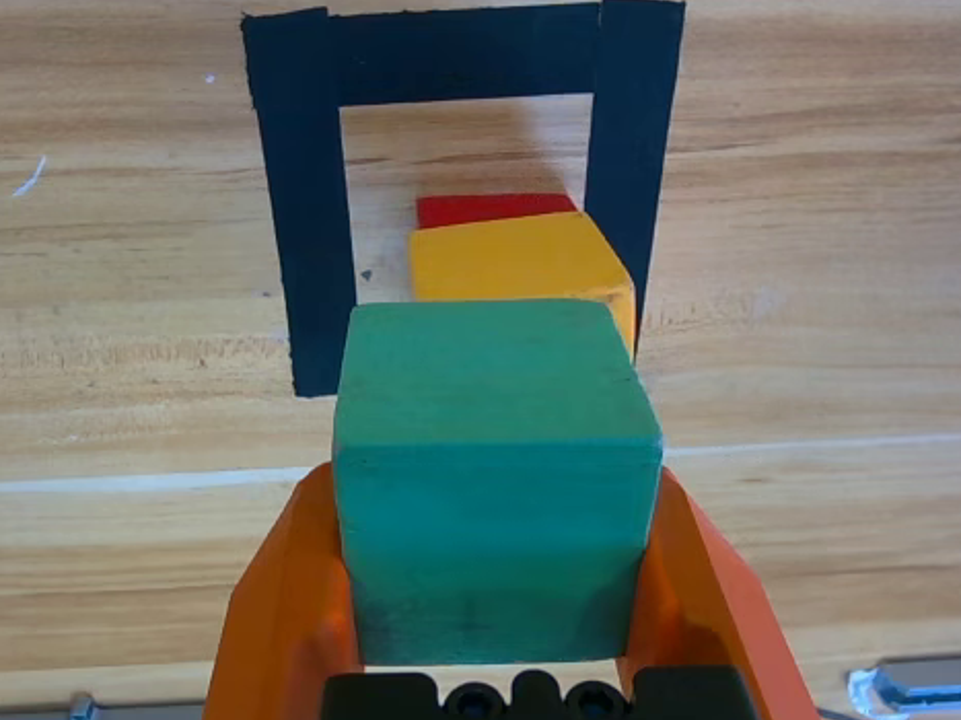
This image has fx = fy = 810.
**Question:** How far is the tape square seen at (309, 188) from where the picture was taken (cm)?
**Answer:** 20.7 centimetres.

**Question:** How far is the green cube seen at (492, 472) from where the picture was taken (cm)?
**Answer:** 10.0 centimetres.

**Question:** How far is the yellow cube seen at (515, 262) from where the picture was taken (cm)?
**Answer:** 15.5 centimetres.

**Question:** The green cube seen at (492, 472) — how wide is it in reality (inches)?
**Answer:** 1.6 inches.

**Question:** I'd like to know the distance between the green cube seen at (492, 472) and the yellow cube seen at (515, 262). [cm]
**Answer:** 6.7 centimetres.

